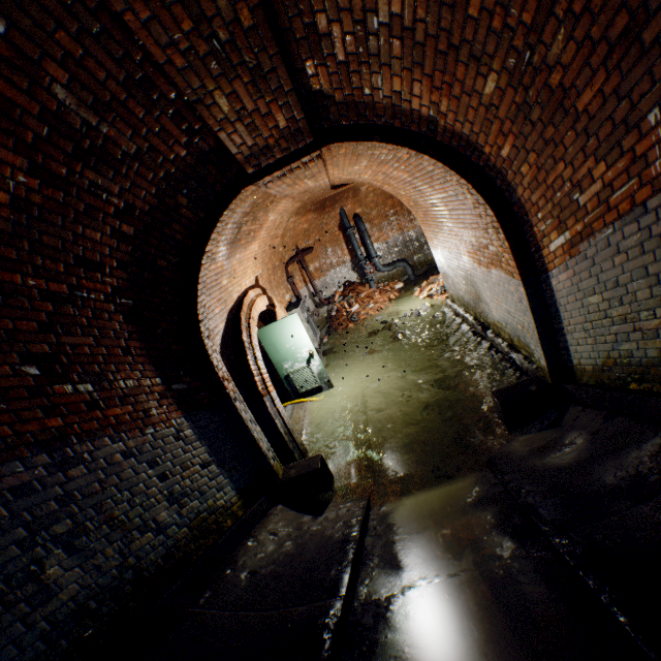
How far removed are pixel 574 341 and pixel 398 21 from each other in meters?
3.69

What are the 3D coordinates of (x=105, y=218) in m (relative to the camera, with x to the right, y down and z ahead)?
(-1.99, -0.99, 2.93)

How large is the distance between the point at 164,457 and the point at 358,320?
9113mm

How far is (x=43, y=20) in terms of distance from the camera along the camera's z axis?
6.23ft

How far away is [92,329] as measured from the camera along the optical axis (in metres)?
3.03

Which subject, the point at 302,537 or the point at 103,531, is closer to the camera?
the point at 103,531

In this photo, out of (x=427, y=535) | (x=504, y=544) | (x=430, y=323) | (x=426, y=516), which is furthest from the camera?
(x=430, y=323)

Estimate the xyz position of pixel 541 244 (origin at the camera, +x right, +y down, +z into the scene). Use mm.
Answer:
(2339, -955, 3660)

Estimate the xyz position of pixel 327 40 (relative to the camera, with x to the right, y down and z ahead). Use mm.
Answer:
(-20, -2294, 2617)

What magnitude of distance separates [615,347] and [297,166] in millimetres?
3846

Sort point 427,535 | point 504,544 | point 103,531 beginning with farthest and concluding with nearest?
1. point 427,535
2. point 504,544
3. point 103,531

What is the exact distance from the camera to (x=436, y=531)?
335cm

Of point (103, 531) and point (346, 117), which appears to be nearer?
point (103, 531)

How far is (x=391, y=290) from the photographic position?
13.1 meters

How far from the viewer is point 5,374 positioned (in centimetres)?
231

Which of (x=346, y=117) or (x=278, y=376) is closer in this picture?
(x=346, y=117)

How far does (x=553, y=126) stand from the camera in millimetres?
2607

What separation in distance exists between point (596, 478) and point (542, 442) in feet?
3.97

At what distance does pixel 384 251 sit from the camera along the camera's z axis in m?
13.6

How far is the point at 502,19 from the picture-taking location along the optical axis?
7.18ft

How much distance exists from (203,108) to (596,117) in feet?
9.67

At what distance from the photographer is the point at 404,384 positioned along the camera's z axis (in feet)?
25.5

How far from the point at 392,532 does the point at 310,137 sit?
14.4 ft
